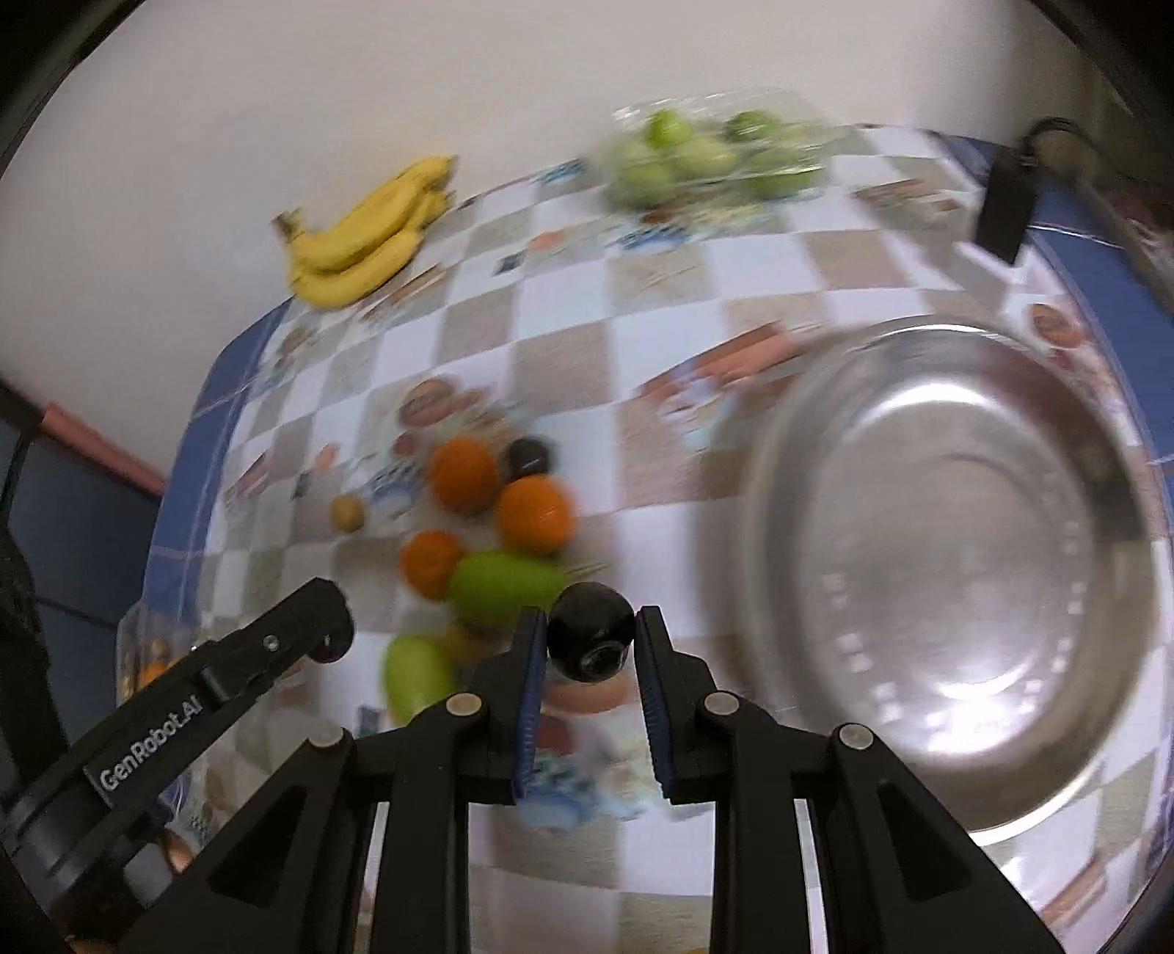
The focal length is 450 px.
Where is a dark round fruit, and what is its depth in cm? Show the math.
Position in the image: (593, 621)
Opposite edges: (571, 679), (606, 586)
Apparent span = √((606 − 571)² + (679 − 586)²) = 99 px
Actual span ≈ 2.7 cm
Distance = focal length × actual span / apparent span = 450 × 2.7 / 99 = 12.3 cm
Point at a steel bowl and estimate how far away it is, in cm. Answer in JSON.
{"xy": [947, 571], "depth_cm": 15.1}
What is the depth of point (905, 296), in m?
0.199
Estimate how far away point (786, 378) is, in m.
0.208
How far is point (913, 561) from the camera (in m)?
0.158
